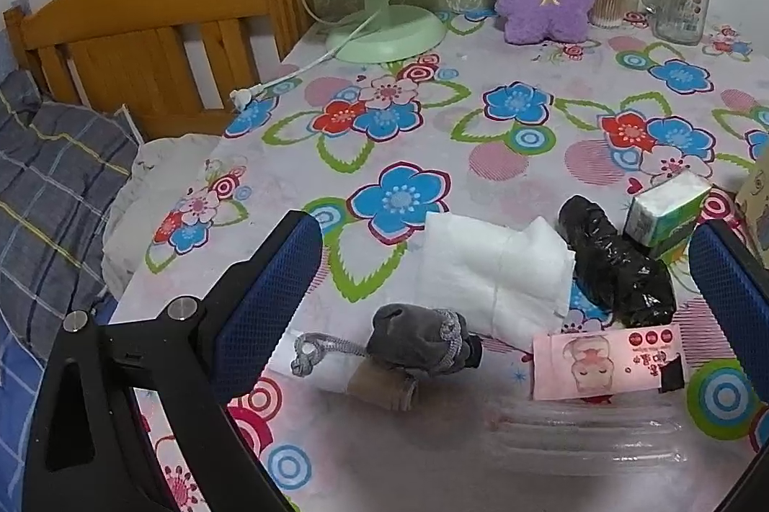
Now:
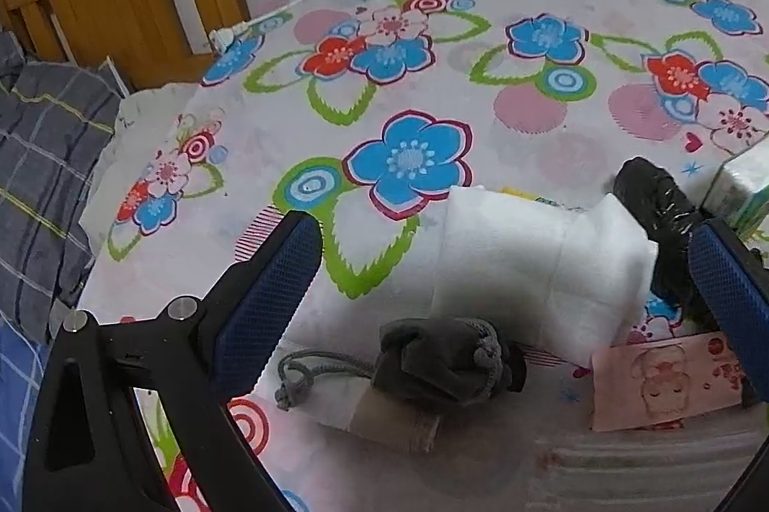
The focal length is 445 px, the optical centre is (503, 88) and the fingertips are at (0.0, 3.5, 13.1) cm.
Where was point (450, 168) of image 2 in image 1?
[432, 207]
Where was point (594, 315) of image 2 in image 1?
[533, 308]
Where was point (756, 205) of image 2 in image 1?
[664, 228]
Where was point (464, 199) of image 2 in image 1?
[436, 220]
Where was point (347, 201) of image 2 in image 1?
[350, 230]
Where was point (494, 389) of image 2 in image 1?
[455, 359]
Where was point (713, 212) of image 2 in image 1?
[630, 233]
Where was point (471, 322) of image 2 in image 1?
[440, 310]
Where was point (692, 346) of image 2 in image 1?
[615, 337]
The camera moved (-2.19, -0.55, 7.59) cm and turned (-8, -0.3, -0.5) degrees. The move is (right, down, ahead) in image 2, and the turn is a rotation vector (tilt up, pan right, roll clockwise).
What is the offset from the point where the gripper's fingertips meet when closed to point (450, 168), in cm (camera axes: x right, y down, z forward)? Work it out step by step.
Same point in image 1: (432, 207)
Lens distortion: too large to triangulate
Depth by eye ≈ 27.7 cm
Right of the camera = (x - centre x) · depth / focal length = (450 - 503) · 27.7 / 445 = -3.3 cm
Down from the camera = (y - centre y) · depth / focal length = (168 - 88) · 27.7 / 445 = 5.0 cm
From the fingertips = (right, down, depth) - fingertips = (-3.3, 5.0, 27.7) - (0.0, 3.5, 13.1) = (-3.3, 1.5, 14.6) cm
Would the fingertips close on that exact spot? no
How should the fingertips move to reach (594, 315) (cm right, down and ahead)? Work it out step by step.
Same point in image 1: (533, 308)
Lens distortion: significant, but it mostly cancels in the depth
Corrected for the turn = (533, 308) rotated by (8, 0.3, 0.5) degrees = (532, 236)
Disparity in y = 236 - 315 = -79 px
Pixels from centre = 236 - 88 = 148 px
Depth = (focal length · move down - pixels from centre · move ahead) / disparity = (445 · (-0.55) - 148 · 7.59) / (-79) = (-244.75 - 1123.32) / (-79) = -1368.07 / (-79) = 17.3 cm
Right of the camera ≈ 3.9 cm
Down from the camera ≈ 9.9 cm
From the fingertips = (right, down, depth) - fingertips = (3.9, 9.9, 17.3) - (0.0, 3.5, 13.1) = (3.9, 6.4, 4.2) cm
Would the fingertips close on that exact spot? no
